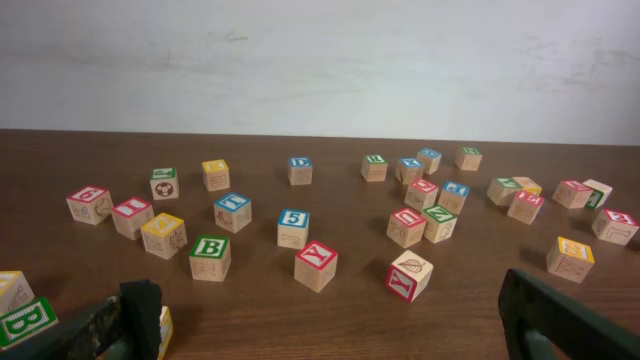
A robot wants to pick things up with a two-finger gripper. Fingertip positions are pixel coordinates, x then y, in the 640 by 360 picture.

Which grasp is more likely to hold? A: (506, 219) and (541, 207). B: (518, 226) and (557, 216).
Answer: A

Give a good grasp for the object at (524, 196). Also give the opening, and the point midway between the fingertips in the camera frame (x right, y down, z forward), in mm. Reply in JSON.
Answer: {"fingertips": [[497, 210], [550, 219]], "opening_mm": 69, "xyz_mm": [276, 46, 436]}

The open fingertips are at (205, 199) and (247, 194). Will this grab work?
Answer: No

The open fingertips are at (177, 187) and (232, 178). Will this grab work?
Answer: No

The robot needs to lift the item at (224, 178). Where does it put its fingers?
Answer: [[196, 184], [235, 178]]

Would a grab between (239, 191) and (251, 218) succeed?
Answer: No

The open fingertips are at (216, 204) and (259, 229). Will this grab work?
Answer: Yes

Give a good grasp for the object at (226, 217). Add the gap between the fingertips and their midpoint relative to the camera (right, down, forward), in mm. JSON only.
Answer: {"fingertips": [[204, 211], [259, 230]], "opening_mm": 75, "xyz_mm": [-104, 47, 378]}

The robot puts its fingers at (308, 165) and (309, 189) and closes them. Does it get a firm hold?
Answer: Yes

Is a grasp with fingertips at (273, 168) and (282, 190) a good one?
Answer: No

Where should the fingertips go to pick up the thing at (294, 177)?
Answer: [[281, 177], [316, 175]]

